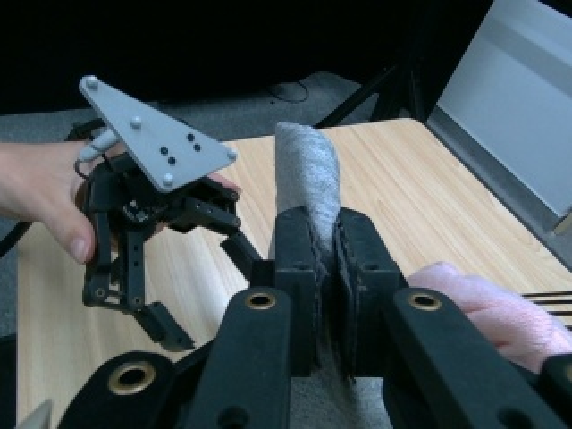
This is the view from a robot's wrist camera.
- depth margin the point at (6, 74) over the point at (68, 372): 956 millimetres
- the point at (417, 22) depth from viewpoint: 1370 millimetres
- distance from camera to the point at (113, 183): 245 millimetres
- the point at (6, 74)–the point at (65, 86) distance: 174 millimetres
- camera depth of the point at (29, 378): 311 millimetres
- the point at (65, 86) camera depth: 1387 millimetres
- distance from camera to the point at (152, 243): 417 millimetres
